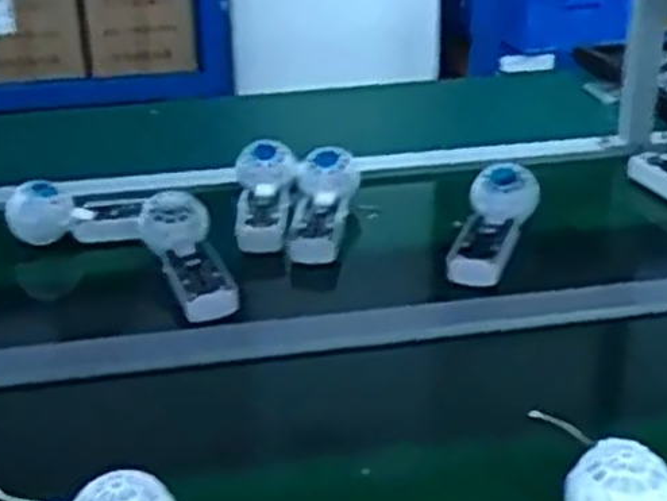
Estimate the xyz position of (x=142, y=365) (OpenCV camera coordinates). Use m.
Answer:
(-0.154, 0.093, 0.790)

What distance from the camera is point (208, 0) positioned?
2.443 m

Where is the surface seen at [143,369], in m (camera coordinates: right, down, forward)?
(-0.153, 0.096, 0.790)

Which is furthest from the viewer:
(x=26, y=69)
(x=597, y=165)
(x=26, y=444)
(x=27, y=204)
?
(x=26, y=69)

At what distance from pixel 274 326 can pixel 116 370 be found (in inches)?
5.77

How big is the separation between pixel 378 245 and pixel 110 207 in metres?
0.297

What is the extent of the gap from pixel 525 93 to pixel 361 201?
1.138 meters

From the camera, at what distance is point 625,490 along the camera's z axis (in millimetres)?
575

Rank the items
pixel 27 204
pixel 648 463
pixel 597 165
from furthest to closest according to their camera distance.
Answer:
pixel 597 165
pixel 27 204
pixel 648 463

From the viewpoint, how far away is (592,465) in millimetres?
592

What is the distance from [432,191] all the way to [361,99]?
2.708 ft

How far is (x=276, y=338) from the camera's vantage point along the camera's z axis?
848 millimetres

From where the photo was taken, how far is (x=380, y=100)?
6.277 ft

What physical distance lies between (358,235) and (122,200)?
0.256 m

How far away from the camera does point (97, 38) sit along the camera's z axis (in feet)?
7.898

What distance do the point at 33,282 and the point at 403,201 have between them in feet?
1.325

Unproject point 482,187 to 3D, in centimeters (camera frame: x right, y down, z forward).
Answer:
(14.6, -6.2, 95.5)

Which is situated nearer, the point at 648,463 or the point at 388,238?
the point at 648,463

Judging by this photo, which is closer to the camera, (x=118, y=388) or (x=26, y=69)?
(x=118, y=388)

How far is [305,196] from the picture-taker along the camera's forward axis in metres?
1.012

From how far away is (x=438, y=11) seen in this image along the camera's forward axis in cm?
260.7

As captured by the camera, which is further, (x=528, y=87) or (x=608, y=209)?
(x=528, y=87)

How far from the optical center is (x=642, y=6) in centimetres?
106.7
